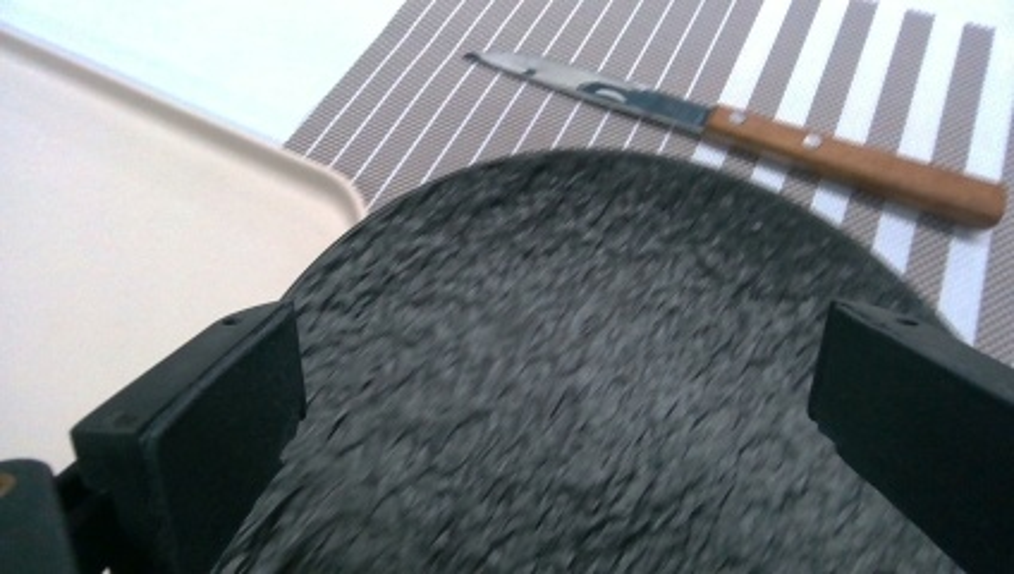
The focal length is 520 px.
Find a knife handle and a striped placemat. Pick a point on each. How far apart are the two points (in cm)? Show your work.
Knife handle: at (924, 185), depth: about 17.3 cm
Striped placemat: at (881, 75), depth: about 21.2 cm
Offset in the image plane: about 5.4 cm
Depth offset = 21.2 - 17.3 = 3.9 cm
Total distance = sqrt(offset in the image plane^2 + depth offset^2) = sqrt(5.4^2 + 3.9^2) = 6.7 cm
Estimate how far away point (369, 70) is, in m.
0.23
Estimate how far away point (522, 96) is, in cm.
22.0
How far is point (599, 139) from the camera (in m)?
0.21
